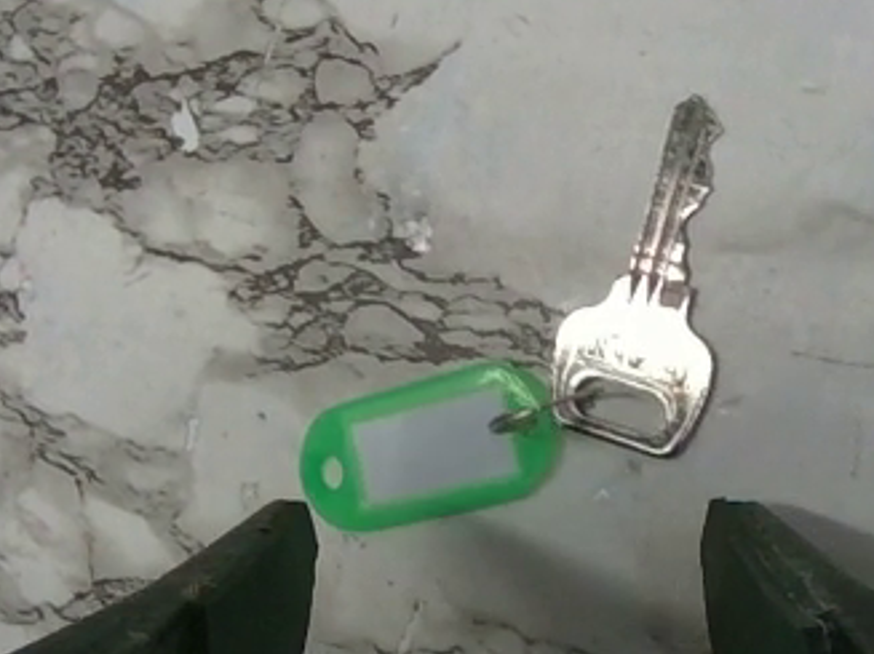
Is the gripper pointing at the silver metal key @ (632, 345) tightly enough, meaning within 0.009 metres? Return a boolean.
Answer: false
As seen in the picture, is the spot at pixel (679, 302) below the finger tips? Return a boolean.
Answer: false
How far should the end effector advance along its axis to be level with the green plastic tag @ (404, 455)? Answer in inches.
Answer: 0.9 inches
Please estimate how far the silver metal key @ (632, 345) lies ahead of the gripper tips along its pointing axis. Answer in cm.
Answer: 2.6 centimetres
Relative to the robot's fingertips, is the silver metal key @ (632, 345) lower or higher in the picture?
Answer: higher
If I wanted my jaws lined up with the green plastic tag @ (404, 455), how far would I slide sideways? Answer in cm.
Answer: 1.8 centimetres to the left
